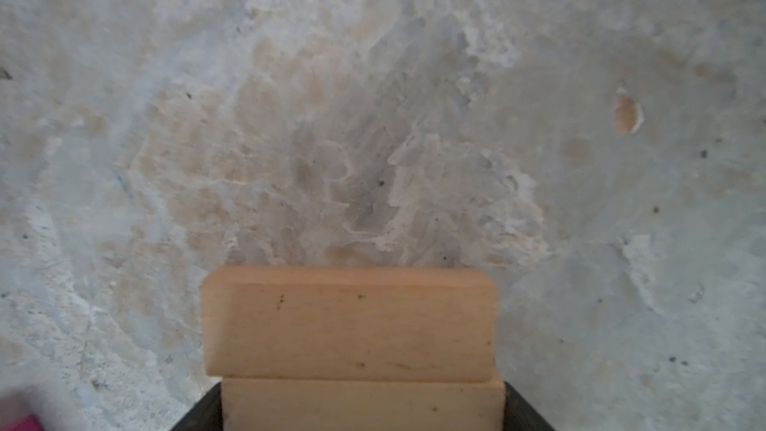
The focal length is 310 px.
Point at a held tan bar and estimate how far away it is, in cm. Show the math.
Position in the image: (364, 423)
Opposite edges: (224, 425), (502, 422)
Size in the image = sqrt((502 - 224)**2 + (425 - 422)**2) = 278 px
Real size ~ 7.3 cm
Depth = focal length * real size / size in the image = 310 * 7.3 / 278 = 8.1 cm
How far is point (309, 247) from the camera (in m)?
0.092
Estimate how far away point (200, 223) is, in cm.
9.2
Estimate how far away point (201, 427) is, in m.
0.075
